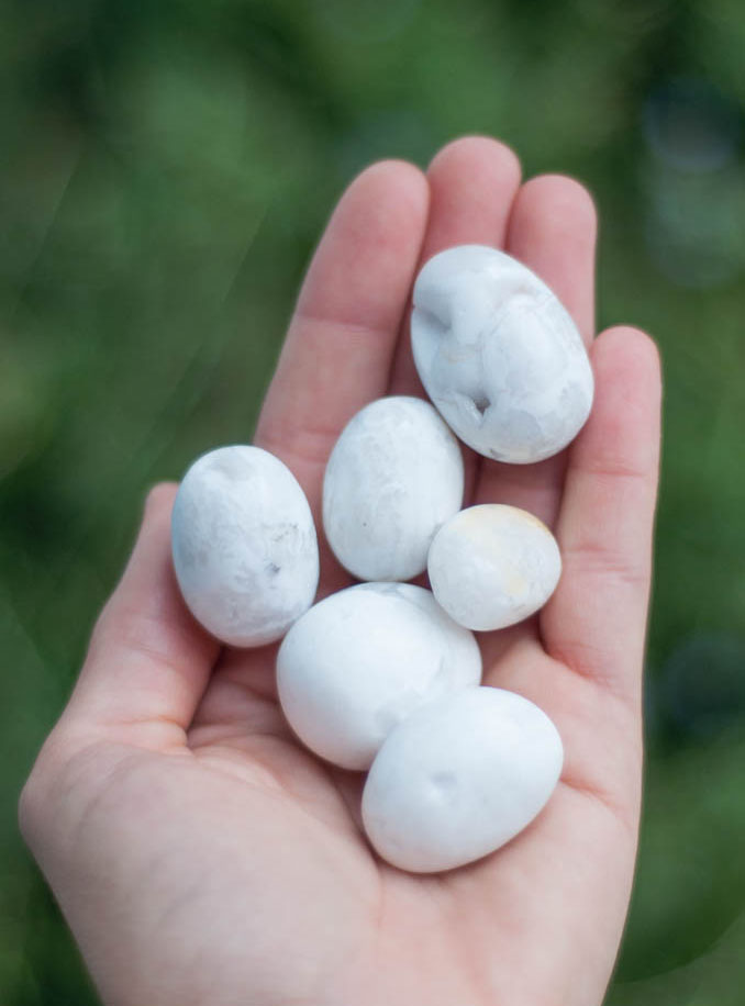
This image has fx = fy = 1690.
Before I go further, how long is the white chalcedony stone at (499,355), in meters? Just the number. 0.035
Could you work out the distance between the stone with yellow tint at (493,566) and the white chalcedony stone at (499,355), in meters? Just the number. 0.032
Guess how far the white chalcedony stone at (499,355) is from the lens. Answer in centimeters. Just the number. 25.2
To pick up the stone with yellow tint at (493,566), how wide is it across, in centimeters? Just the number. 1.9
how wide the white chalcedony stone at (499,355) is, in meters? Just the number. 0.024
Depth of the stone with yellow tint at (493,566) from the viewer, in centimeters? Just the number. 24.3
